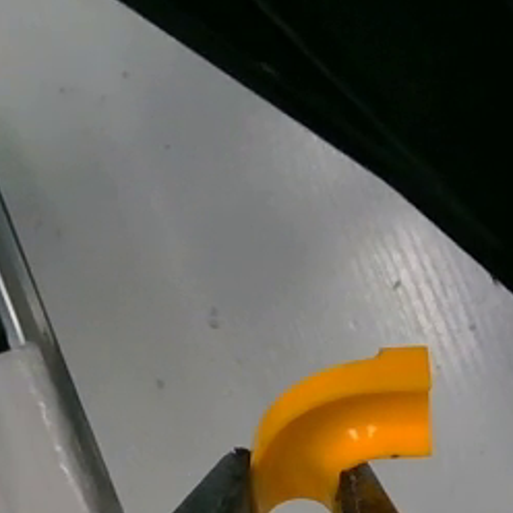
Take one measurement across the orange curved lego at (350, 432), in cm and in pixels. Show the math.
Real span ≈ 2.9 cm
Edge pixels: (255, 446), (429, 422)
Span in pixels = √((429 − 255)² + (446 − 422)²) = 176 px
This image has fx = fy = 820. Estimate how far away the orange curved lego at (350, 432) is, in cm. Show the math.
Depth = focal length × real span ÷ span in pixels = 820 × 2.9 ÷ 176 = 13.5 cm
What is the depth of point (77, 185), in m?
0.376
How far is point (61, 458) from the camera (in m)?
0.384
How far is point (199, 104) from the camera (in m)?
0.347
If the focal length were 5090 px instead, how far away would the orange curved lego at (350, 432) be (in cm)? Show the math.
Depth = focal length × real span ÷ span in pixels = 5090 × 2.9 ÷ 176 = 83.9 cm
